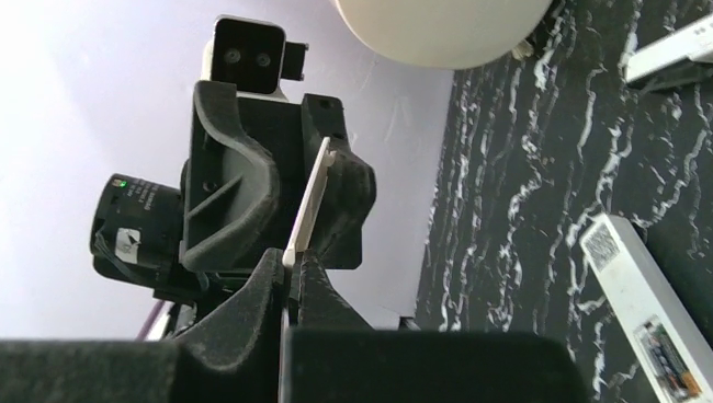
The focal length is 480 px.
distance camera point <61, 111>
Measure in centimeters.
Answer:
67.8 cm
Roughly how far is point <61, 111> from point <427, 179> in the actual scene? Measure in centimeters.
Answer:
57.9 cm
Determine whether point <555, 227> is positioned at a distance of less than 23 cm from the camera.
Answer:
No
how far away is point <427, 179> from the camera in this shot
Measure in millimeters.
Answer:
796 mm
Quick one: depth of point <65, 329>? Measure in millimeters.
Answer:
697 mm
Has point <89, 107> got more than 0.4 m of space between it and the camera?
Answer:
Yes
